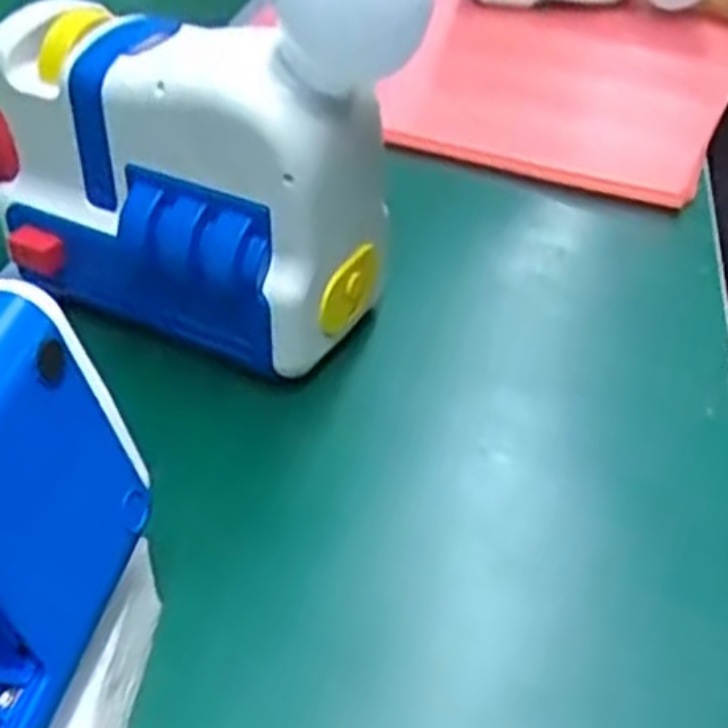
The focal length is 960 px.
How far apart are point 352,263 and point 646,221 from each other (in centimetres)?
22.8

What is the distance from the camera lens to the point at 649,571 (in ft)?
1.520

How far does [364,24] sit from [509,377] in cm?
18.8

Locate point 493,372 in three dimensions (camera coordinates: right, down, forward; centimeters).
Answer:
(6.4, 0.4, 47.8)

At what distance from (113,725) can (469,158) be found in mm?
433

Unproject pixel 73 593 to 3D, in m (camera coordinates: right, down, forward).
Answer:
(-0.084, 0.066, 0.277)

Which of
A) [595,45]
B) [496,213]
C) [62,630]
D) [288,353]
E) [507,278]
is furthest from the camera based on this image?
[595,45]

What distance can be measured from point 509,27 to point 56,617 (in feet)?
2.122

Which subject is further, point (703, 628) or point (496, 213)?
point (496, 213)

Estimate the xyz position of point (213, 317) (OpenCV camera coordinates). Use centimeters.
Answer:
(-6.8, -2.1, 43.3)

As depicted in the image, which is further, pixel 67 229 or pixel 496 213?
pixel 496 213

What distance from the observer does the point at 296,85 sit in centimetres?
38.3

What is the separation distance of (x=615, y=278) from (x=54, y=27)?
0.319 m

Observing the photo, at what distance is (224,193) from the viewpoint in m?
0.405

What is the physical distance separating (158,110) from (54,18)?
8.3 centimetres

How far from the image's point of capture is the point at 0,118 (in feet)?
1.483

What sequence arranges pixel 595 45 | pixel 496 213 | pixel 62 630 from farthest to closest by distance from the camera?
pixel 595 45
pixel 496 213
pixel 62 630

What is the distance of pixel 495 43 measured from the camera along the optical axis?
0.777 metres

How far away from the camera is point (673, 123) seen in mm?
707

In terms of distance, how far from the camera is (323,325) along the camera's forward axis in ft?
1.457

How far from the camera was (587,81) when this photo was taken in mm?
728

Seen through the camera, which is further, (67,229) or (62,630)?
(67,229)

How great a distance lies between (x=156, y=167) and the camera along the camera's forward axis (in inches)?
16.49
